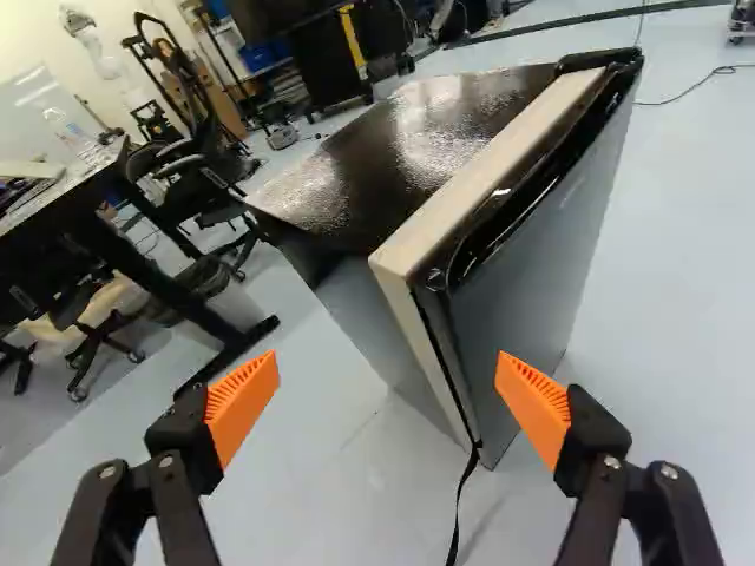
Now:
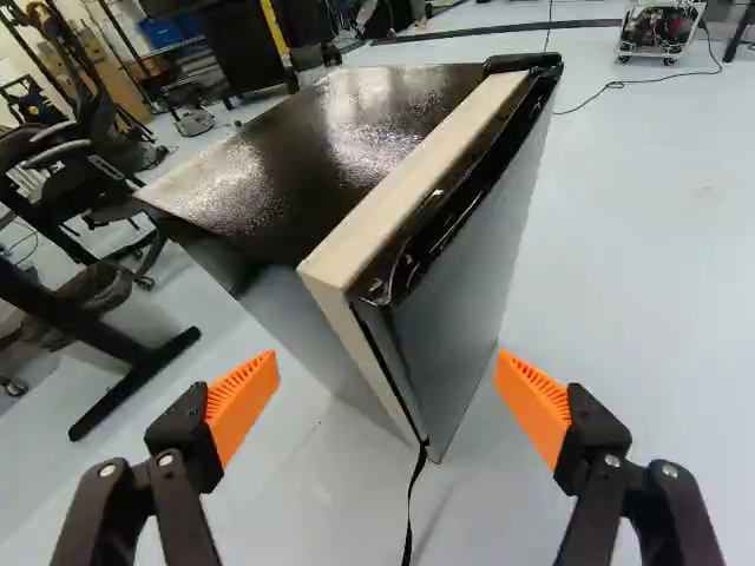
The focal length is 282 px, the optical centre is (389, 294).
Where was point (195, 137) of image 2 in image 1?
[282, 150]
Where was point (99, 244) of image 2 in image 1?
[205, 242]
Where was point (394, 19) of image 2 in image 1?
[469, 21]
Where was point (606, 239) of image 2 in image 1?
[709, 246]
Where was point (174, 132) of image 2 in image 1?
[265, 146]
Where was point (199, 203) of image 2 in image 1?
[291, 205]
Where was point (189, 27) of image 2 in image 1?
[279, 51]
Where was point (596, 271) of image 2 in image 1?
[694, 282]
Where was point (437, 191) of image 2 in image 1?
[498, 191]
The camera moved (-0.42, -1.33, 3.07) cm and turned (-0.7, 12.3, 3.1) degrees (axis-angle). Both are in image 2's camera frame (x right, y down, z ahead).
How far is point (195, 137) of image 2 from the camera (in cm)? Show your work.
Same point in image 1: (282, 150)
Lens distortion: small
With the camera's turn undone = (282, 150) rotated by (0.7, -12.3, -3.1) degrees = (195, 137)
Parallax in x = 195 - 195 = 0 px, too small to triangulate
Depth ≈ 303.2 cm
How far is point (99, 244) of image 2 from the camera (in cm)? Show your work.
Same point in image 1: (205, 242)
Lens distortion: small
With the camera's turn undone = (205, 242) rotated by (0.7, -12.3, -3.1) degrees = (99, 242)
Parallax in y = 242 - 244 = -2 px, too small to triangulate
Depth ≈ 194.3 cm
